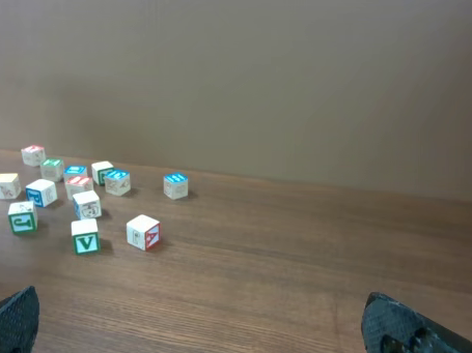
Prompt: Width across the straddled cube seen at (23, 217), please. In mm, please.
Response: 34 millimeters or so.

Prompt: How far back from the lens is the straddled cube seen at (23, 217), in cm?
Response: Approximately 42.8 centimeters.

